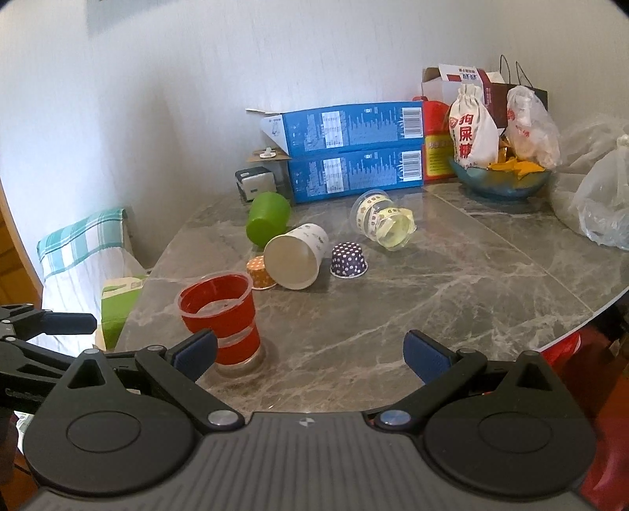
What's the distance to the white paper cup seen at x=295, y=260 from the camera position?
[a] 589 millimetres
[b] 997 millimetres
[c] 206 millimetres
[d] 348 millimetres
[d]
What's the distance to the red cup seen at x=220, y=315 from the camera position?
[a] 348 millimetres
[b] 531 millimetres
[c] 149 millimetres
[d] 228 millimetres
[d]
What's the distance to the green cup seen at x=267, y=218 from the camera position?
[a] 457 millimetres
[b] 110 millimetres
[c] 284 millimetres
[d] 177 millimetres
[a]
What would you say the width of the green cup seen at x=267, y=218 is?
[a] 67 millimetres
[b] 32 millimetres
[a]
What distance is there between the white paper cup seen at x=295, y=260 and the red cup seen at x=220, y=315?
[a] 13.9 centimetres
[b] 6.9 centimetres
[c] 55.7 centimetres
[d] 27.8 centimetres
[a]
